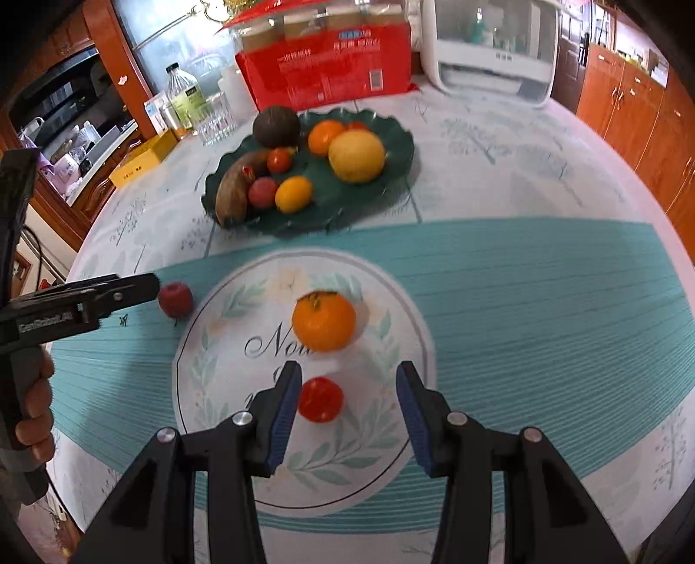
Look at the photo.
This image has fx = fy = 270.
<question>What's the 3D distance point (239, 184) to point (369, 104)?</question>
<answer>29.4 centimetres</answer>
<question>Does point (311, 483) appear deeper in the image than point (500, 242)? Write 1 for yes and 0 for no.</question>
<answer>0</answer>
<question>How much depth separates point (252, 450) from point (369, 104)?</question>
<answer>29.2 centimetres</answer>
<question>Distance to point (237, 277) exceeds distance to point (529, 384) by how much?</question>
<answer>7.8 centimetres</answer>
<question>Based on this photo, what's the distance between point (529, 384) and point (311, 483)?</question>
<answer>15.6 centimetres</answer>
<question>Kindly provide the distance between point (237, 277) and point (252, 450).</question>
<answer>17.9 centimetres</answer>
